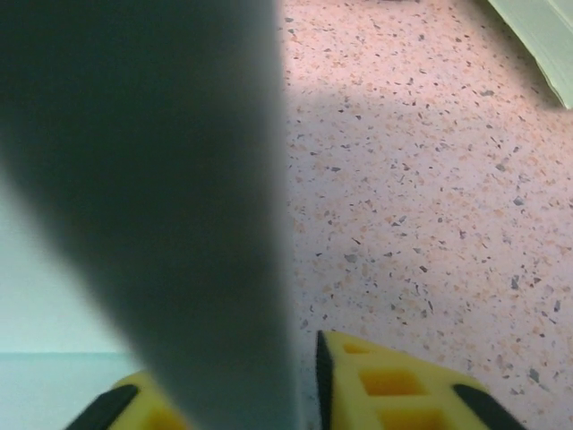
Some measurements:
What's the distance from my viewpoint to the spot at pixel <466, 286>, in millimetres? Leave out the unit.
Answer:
128
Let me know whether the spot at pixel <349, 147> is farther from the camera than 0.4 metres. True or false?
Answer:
False.
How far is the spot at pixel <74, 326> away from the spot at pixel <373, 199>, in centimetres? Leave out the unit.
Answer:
11.0
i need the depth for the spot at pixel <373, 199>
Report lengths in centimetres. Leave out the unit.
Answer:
14.2
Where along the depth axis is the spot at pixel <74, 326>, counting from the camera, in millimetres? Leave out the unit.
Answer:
91
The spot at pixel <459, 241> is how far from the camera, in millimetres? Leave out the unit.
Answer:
136
